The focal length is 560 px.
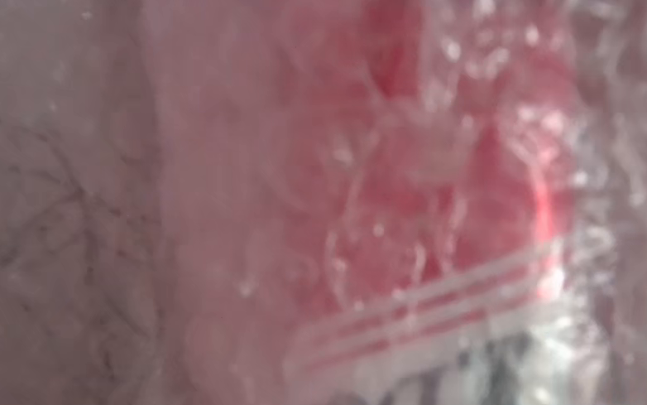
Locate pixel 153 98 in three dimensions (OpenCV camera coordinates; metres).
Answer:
(-0.028, -0.017, 0.115)

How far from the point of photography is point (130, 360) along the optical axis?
116 mm

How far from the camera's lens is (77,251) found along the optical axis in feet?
0.389

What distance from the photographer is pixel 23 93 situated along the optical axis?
12.1 centimetres

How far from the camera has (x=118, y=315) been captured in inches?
4.60

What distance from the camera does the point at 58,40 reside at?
0.393 ft

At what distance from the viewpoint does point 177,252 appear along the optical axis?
11.4cm

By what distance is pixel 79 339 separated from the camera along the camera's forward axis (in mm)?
118

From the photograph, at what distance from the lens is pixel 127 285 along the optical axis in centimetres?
11.7

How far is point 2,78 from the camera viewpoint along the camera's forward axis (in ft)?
0.399
